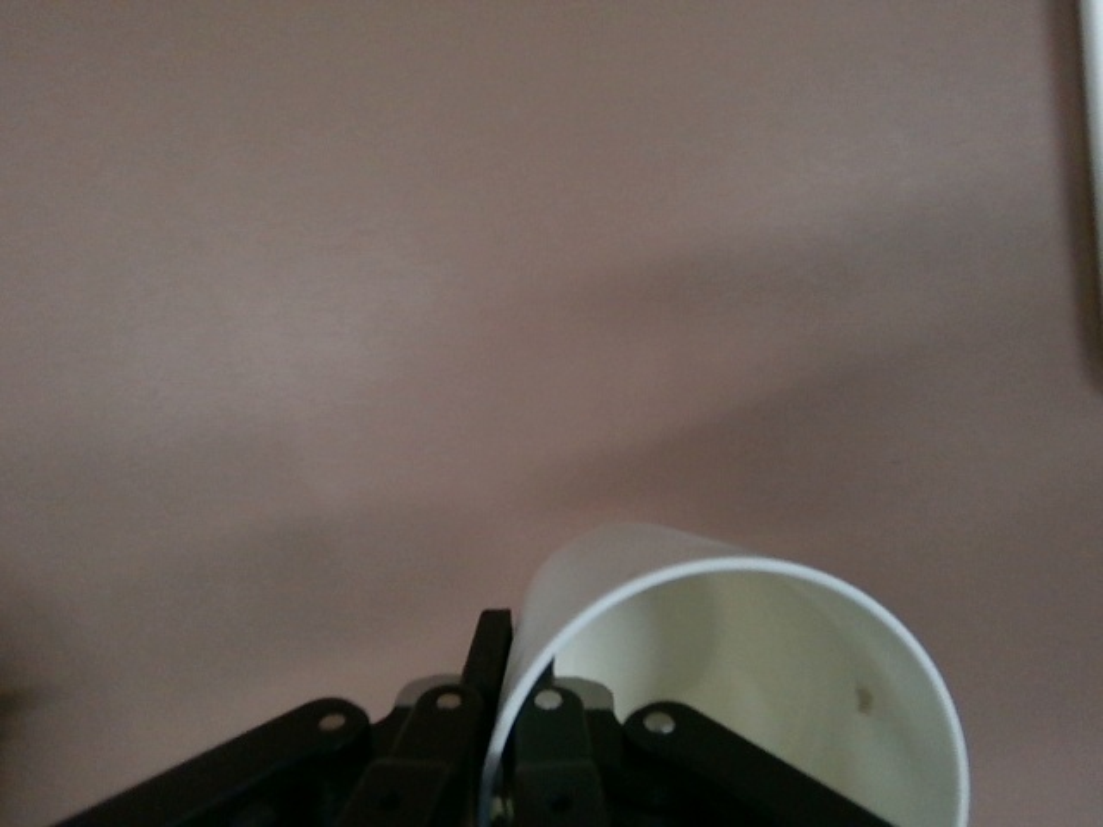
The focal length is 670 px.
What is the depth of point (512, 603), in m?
0.339
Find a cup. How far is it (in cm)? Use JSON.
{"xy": [657, 612], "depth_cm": 23.9}
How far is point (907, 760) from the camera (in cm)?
14.5
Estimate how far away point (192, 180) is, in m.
0.300
